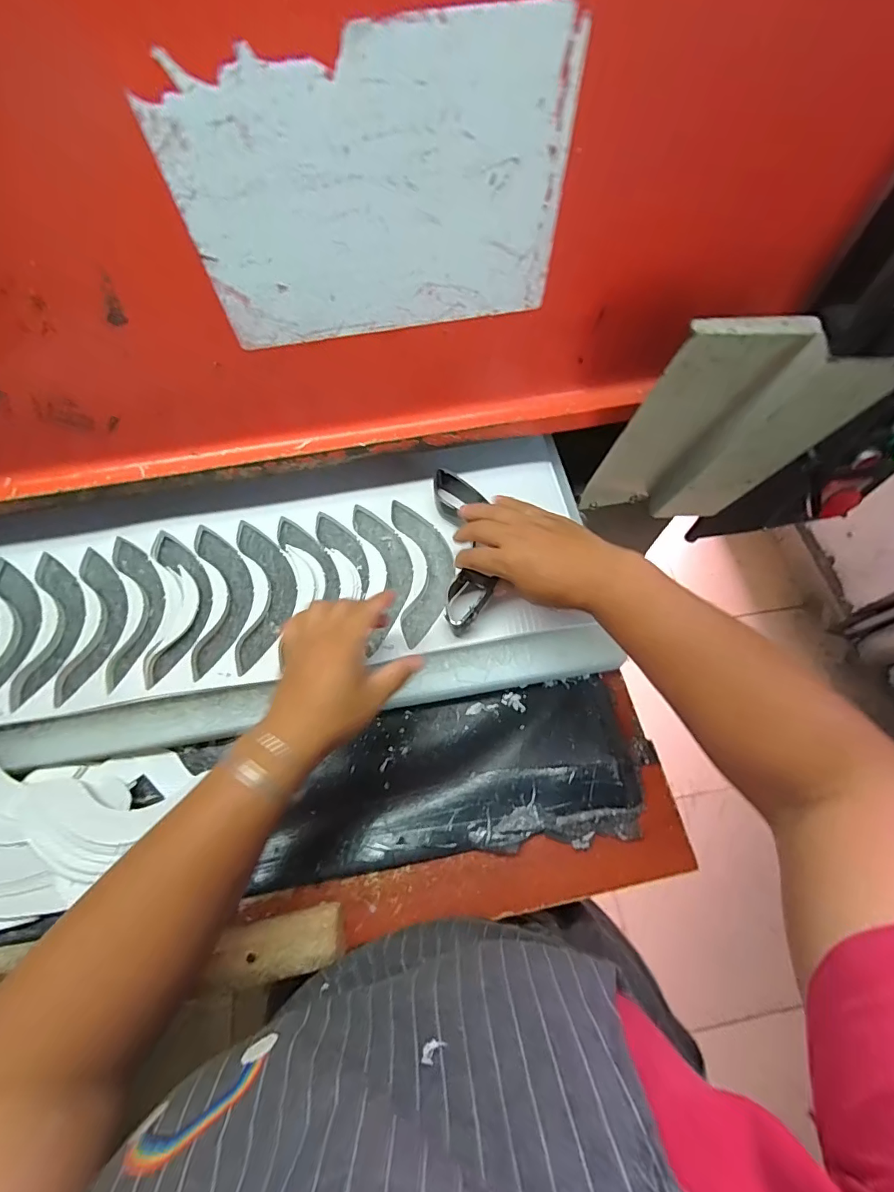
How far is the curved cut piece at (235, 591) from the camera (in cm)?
50.3
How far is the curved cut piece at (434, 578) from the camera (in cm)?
51.8
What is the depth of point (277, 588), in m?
0.50
